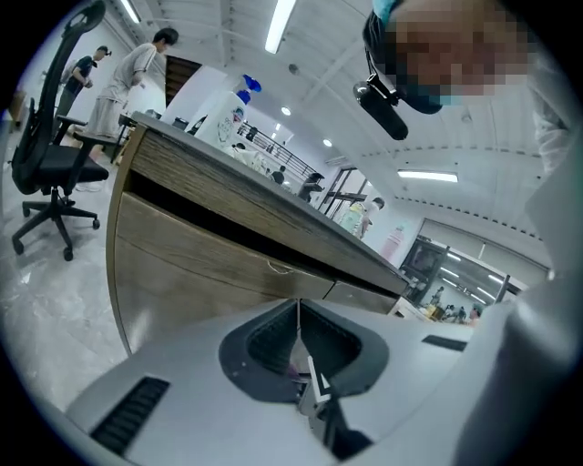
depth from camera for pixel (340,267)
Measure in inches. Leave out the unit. 9.4
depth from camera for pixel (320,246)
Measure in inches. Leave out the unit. 8.3
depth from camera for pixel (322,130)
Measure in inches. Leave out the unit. 104.2
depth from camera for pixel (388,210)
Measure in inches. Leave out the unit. 153.4
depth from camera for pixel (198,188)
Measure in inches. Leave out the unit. 5.2
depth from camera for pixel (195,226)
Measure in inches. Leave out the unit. 5.8
